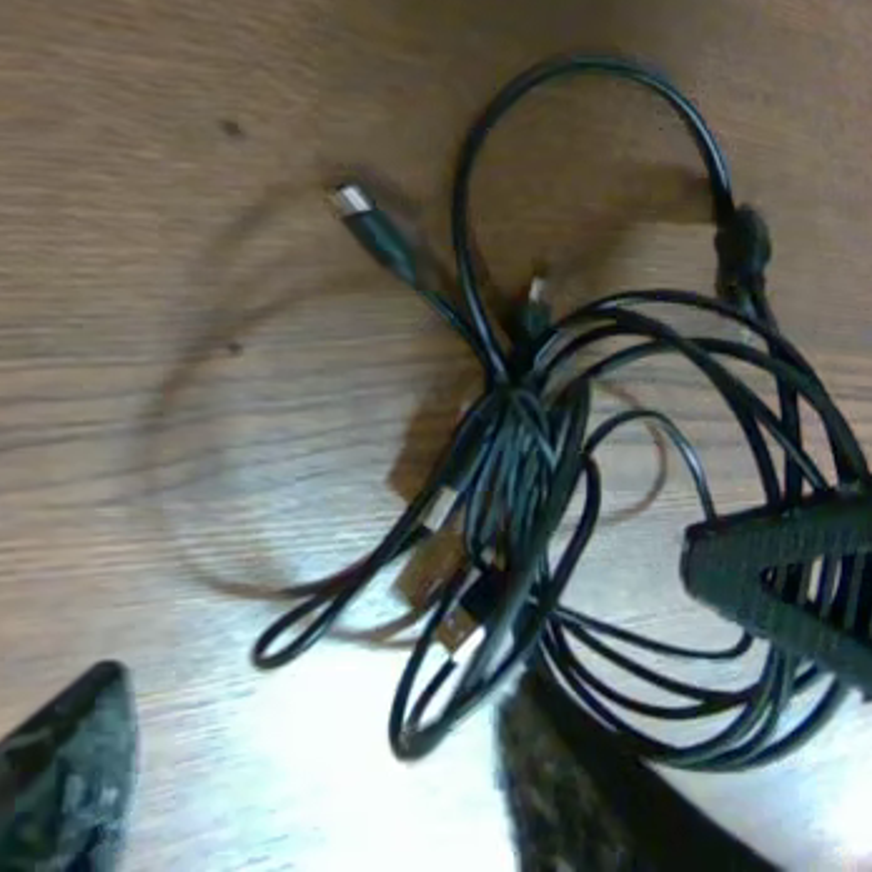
Operator: How far is it, along the gripper's heading, from the fingertips to the silver connector located at (349, 199) in metres? Format: JSON
Robot: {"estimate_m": 0.129}
Operator: Alignment to the silver connector located at (349, 199), two components please: lateral and vertical. Use metres. Format: JSON Count right and up as positive.
Robot: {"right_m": 0.003, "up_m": 0.034}
